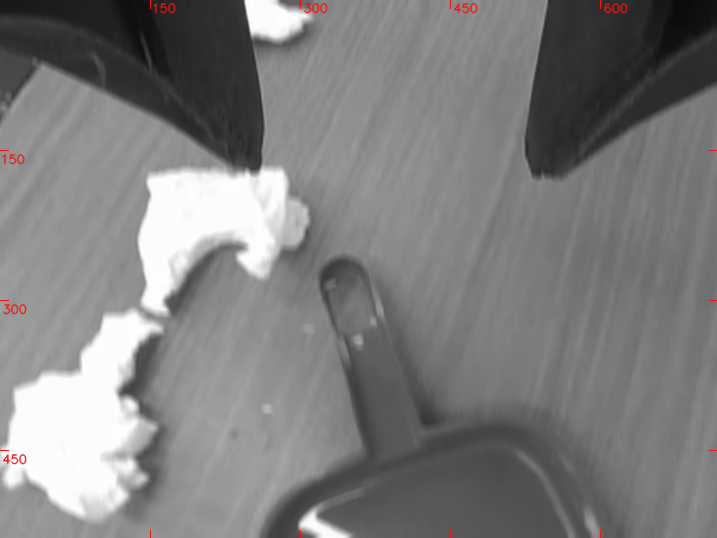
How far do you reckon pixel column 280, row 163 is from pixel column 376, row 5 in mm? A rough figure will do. 96 millimetres.
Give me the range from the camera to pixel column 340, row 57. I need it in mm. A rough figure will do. 306 millimetres.
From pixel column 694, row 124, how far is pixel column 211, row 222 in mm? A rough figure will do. 213 millimetres.
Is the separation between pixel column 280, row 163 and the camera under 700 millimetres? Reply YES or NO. YES.
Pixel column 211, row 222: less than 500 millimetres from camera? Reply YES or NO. YES.
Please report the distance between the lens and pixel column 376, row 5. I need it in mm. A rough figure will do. 315 millimetres.
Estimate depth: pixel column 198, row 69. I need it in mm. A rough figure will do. 99 millimetres.
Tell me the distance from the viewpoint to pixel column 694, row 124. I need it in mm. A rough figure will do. 283 millimetres.
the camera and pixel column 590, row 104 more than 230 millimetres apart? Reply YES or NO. NO.
